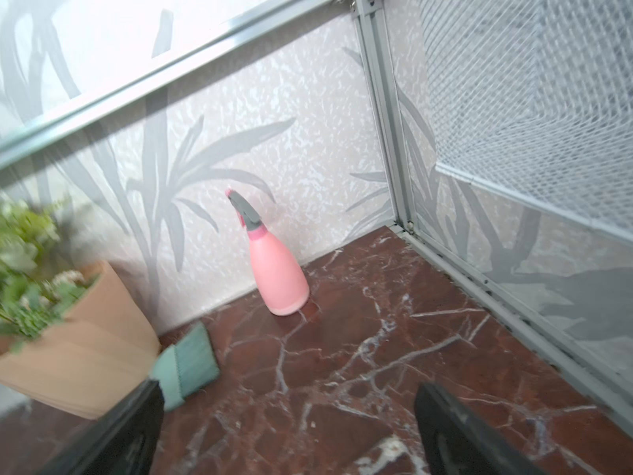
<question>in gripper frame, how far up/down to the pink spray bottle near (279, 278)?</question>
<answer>The up/down offset of the pink spray bottle near (279, 278) from the tool axis, in the gripper frame, is 156 mm down.</answer>
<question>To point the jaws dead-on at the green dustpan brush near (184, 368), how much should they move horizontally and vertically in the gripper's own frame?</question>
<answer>The gripper should go 175 mm left and 291 mm down.</answer>
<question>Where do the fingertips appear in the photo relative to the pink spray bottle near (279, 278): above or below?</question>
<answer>In the photo, the fingertips are below the pink spray bottle near (279, 278).</answer>
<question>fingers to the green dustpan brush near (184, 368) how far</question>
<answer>It's 419 mm.</answer>
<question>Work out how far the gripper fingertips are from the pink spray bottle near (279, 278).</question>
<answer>About 336 mm straight-line.</answer>
